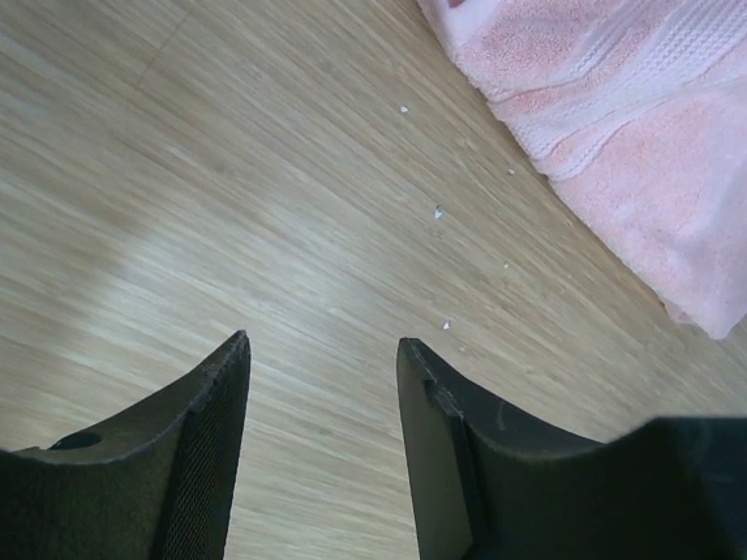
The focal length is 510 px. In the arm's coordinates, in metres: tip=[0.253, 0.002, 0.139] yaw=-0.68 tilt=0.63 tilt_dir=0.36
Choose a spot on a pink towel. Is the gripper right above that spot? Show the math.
Pink towel: at (669, 186)
Going straight down, the gripper lands at: (242, 238)
Offset right in the picture ~ 0.273 m
Offset up in the picture ~ 0.017 m
Picture right, in the arm's axes = (cos(yaw), sin(yaw)) = (cos(-0.68), sin(-0.68)) = (0.778, -0.629)
Picture up, in the arm's axes = (-sin(yaw), cos(yaw)) = (0.629, 0.778)
Move = offset right * picture right + offset up * picture up = 0.273 * (0.778, -0.629) + 0.017 * (0.629, 0.778) = (0.223, -0.158) m
Goal = tip + move = (0.253, 0.002) + (0.223, -0.158) = (0.476, -0.156) m
Length of the move = sqrt(0.223**2 + (-0.158)**2) = 0.273 m
Lined up (within 0.02 m)? 0.273 >= 0.02, so no
